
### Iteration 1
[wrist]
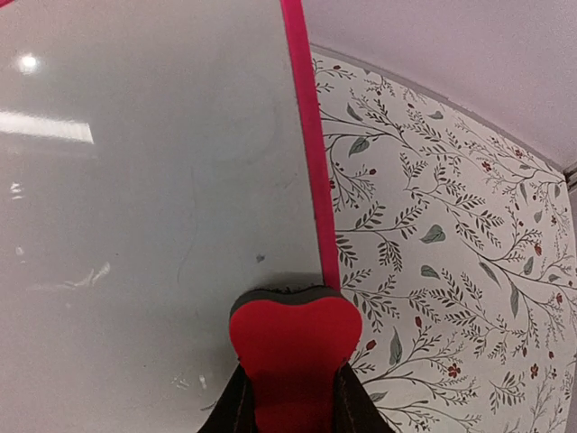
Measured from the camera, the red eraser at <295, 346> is 8 cm away.
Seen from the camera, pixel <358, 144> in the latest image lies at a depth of 31 cm.
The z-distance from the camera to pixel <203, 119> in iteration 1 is 7 cm.

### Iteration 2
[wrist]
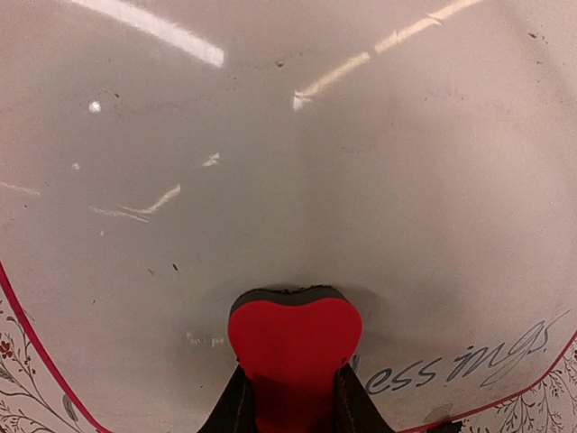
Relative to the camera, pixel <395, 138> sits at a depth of 8 cm.
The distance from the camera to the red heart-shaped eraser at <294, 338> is 8 cm.
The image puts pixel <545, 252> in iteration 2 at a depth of 11 cm.

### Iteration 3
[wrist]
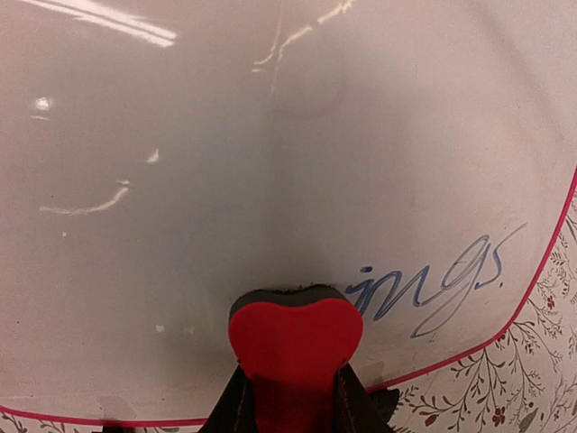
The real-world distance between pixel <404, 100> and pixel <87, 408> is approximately 19 cm.
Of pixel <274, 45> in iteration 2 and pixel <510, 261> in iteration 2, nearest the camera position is pixel <274, 45> in iteration 2.
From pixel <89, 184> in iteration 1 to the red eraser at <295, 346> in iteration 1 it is 7 cm.
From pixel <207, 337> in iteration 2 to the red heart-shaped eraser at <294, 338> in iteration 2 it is 4 cm.
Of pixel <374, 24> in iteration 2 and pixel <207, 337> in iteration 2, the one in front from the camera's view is pixel <374, 24> in iteration 2.
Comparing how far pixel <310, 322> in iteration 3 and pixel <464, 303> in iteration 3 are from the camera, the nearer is pixel <310, 322> in iteration 3.
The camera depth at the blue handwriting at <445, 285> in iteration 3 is 12 cm.
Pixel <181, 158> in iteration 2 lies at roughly 8 cm from the camera.
